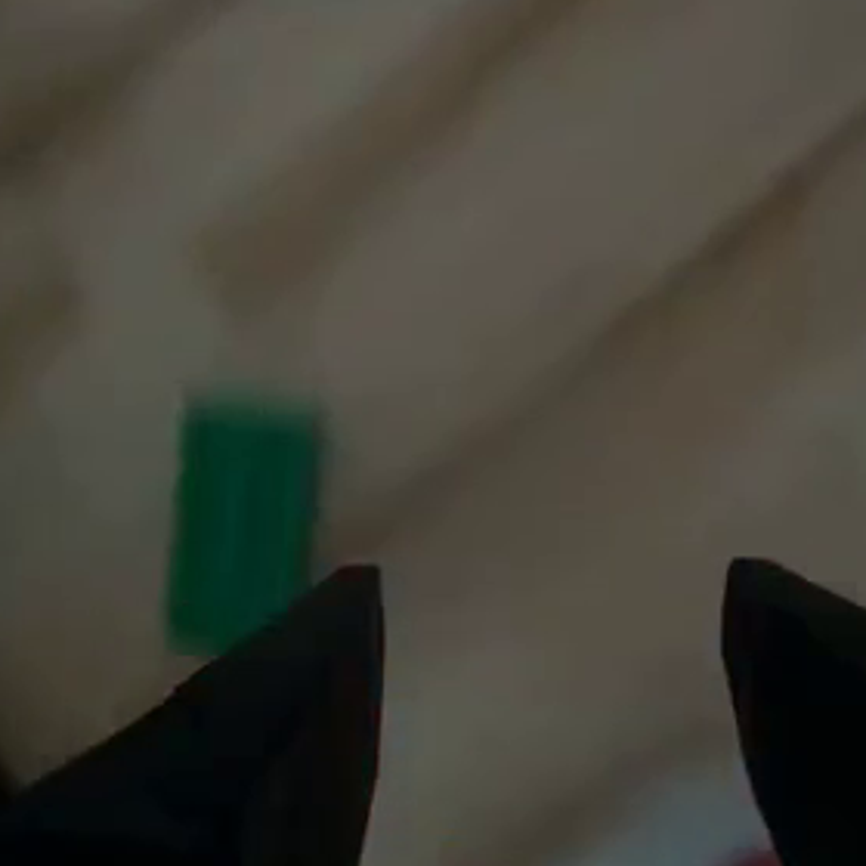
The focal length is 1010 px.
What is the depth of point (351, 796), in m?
0.089
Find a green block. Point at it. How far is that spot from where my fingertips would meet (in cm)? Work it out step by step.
Where the fingertips would meet: at (560, 603), depth ≈ 11.0 cm
Green block: at (252, 440), depth ≈ 25.6 cm
Ahead = object depth − fingertip depth = 25.6 − 11.0 = 14.6 cm
Right of the fingertips ≈ -6.5 cm
Down from the fingertips ≈ -1.6 cm
Total distance = √(ahead² + right² + down²) = √(14.6² + (-6.5)² + (-1.6)²) = 16.1 cm
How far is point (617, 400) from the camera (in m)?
0.262
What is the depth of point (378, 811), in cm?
26.5
